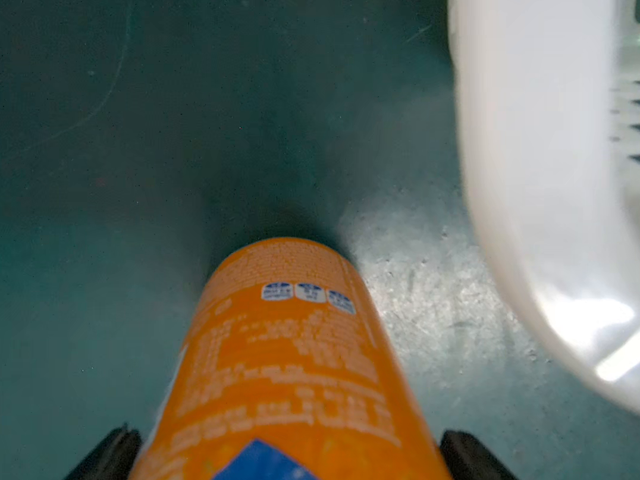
Relative to the camera, the spot at (171,82) sits at a depth of 12.8cm.
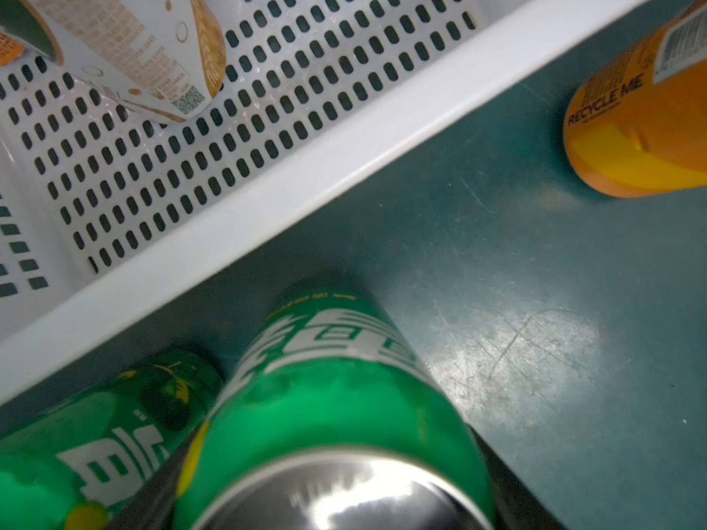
Relative to the camera, the spot at (703,269) sits at a depth of 17.9cm.
